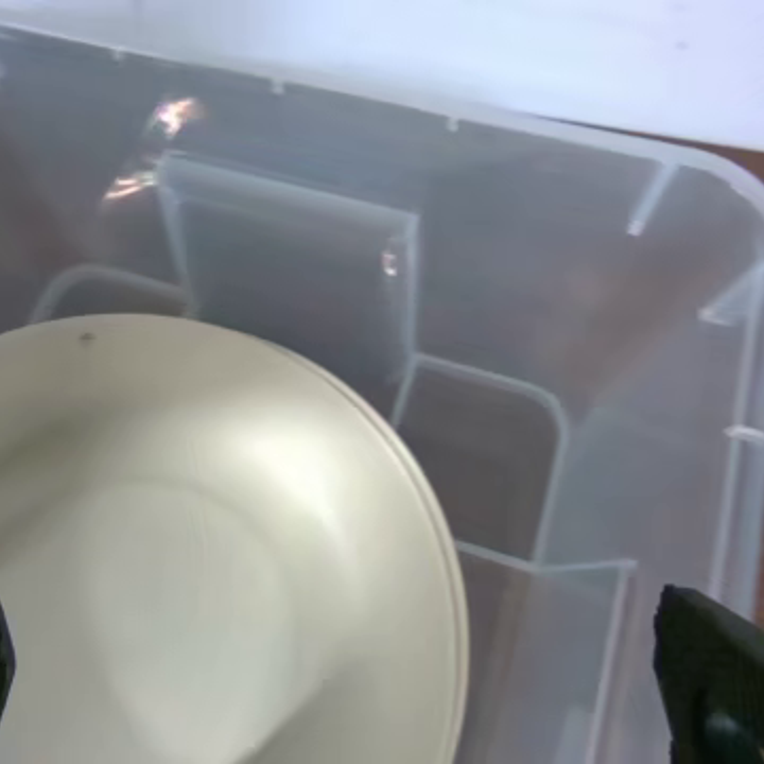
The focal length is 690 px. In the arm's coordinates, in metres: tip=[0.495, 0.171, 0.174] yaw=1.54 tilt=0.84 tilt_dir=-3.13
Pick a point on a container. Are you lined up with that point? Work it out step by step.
Container: pixel (523, 268)
Spot straight below the gripper: (339, 661)
Gap right in the image ≈ 0.062 m
Gap up in the image ≈ 0.121 m
Image right, in the arm's axes = (cos(yaw), sin(yaw)) = (cos(1.54), sin(1.54)) = (0.031, 1.000)
Image up, in the arm's axes = (-sin(yaw), cos(yaw)) = (-1.000, 0.031)
Move = gap right × image right + gap up × image up = 0.062 × (0.031, 1.000) + 0.121 × (-1.000, 0.031) = (-0.119, 0.066) m
New position = tip + move = (0.495, 0.171) + (-0.119, 0.066) = (0.376, 0.237) m
Length of the move = √((-0.119)² + 0.066²) = 0.136 m
Lined up (within 0.02 m)? 0.136 ≥ 0.02, so no
